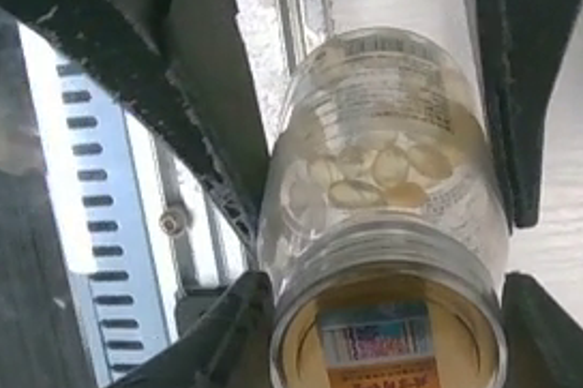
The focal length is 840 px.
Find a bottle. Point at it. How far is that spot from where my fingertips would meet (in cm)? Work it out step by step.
Where the fingertips would meet: pixel (393, 289), depth: about 14.9 cm
Bottle: pixel (382, 254), depth: about 13.4 cm
Ahead = object depth - fingertip depth = 13.4 - 14.9 = -1.5 cm
Right of the fingertips: about -0.2 cm
Down from the fingertips: about -0.7 cm
Straight-line distance = sqrt(ahead^2 + right^2 + down^2) = sqrt((-1.5)^2 + (-0.2)^2 + (-0.7)^2) = 1.7 cm
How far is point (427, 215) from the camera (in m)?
0.145
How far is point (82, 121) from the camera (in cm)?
33.5
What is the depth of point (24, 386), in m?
0.375
